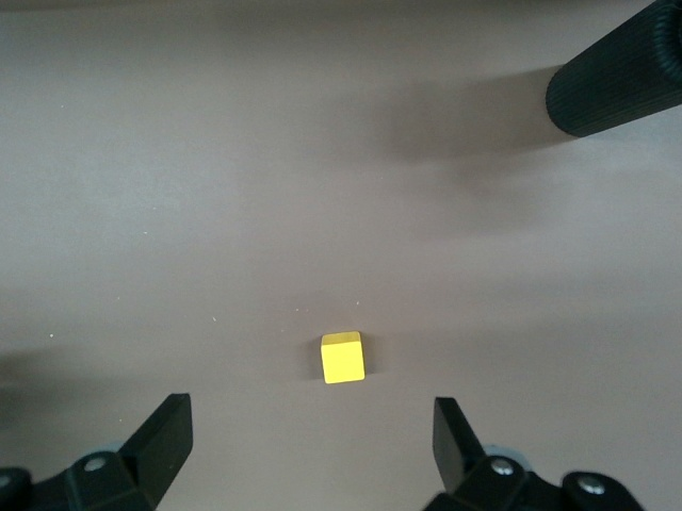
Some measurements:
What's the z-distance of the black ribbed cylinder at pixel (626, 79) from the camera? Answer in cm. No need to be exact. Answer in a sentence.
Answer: It's roughly 38 cm from the lens.
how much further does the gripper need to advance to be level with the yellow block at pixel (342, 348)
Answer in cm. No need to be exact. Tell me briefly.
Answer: 33 cm from the fingertips.
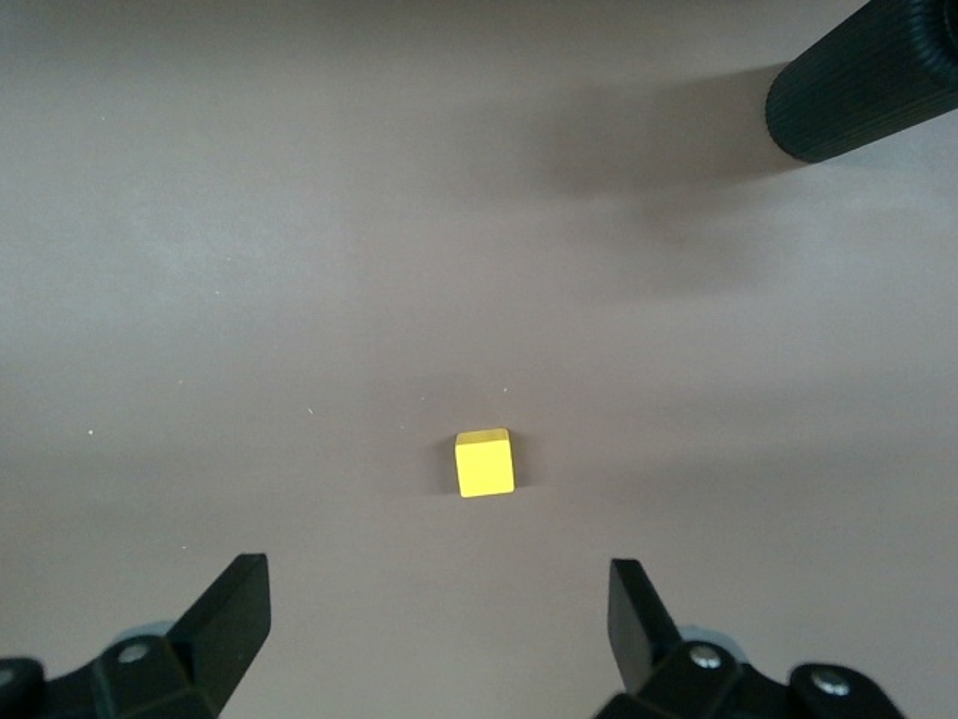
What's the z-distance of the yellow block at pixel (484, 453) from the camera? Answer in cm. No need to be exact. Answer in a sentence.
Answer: It's roughly 52 cm from the lens.
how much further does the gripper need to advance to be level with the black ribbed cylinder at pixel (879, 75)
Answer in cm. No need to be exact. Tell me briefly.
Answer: 24 cm from the fingertips.
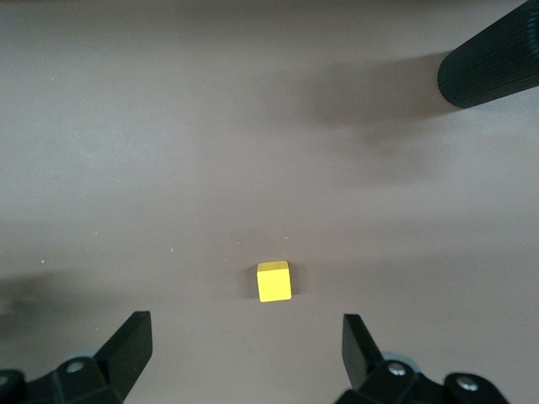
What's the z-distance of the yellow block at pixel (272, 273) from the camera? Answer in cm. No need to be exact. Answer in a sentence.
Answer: It's roughly 50 cm from the lens.
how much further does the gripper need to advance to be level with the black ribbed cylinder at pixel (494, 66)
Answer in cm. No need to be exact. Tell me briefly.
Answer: 25 cm from the fingertips.
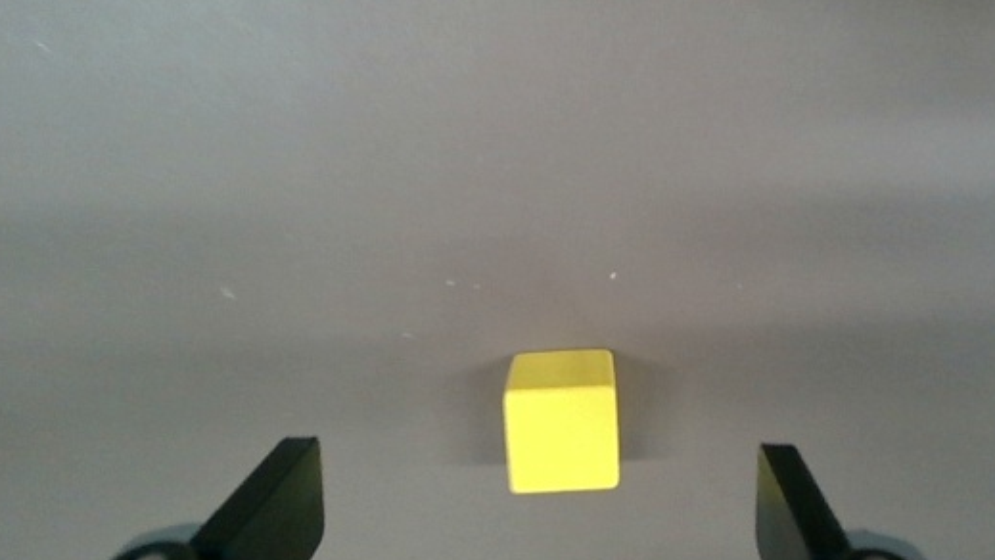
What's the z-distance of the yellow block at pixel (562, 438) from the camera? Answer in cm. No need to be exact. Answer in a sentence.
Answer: It's roughly 33 cm from the lens.
